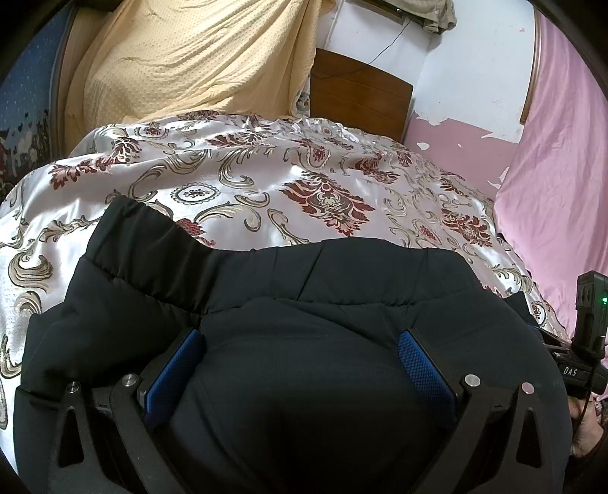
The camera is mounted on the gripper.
A string stretched from pixel column 344, row 88 to the large black padded garment at column 304, row 304 would measure one thousand four hundred seventy-six millimetres.
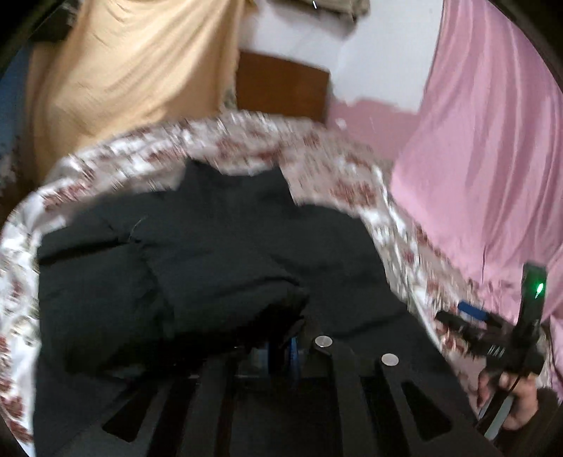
A string stretched from pixel column 299, row 133 to pixel column 194, row 104 would measure six hundred seventeen millimetres.
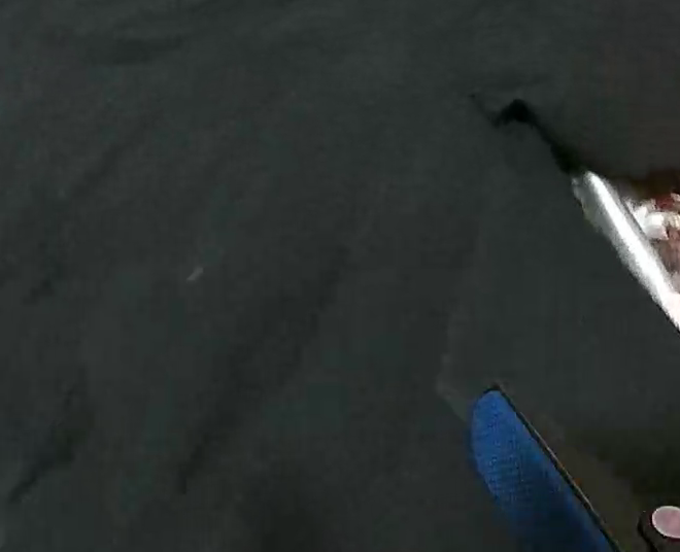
A string stretched from the black jacket at column 179, row 211 to pixel column 178, row 261 would measure twenty-three millimetres.
